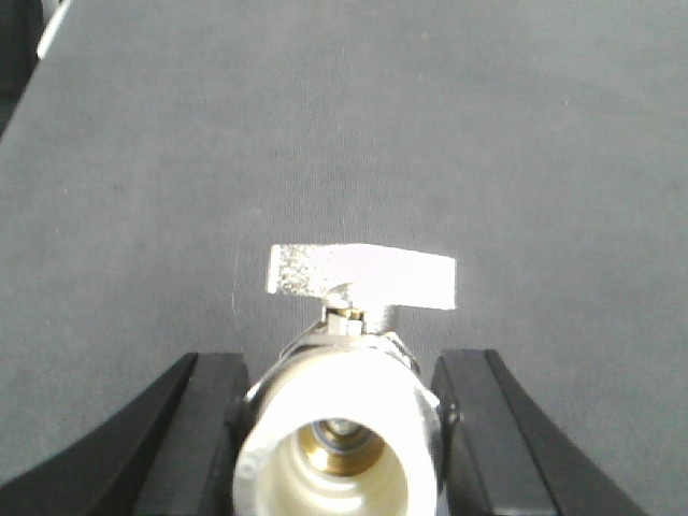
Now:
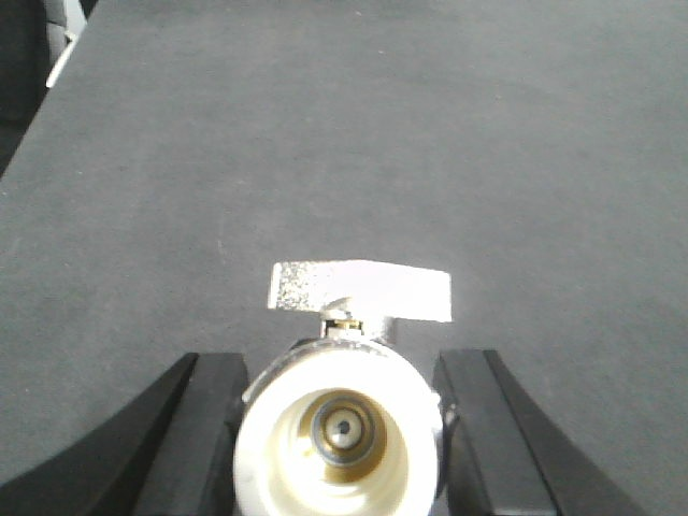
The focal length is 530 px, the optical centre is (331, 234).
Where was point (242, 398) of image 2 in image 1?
on the gripper
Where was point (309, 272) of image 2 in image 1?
moved
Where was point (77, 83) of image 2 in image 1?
[66, 68]
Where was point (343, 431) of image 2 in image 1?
moved
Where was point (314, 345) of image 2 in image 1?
moved
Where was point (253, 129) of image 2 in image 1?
[271, 137]
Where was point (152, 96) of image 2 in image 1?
[152, 88]
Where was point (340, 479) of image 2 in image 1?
moved
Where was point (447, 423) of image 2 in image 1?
moved
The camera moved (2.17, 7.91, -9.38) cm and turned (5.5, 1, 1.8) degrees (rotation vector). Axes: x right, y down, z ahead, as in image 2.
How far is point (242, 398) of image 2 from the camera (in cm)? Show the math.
In image 1: it moves with the camera, so can't triangulate
Depth by eye ≈ 10.6 cm
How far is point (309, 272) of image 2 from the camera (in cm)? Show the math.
In image 1: it moved, so can't triangulate
Depth by eye ≈ 15.7 cm
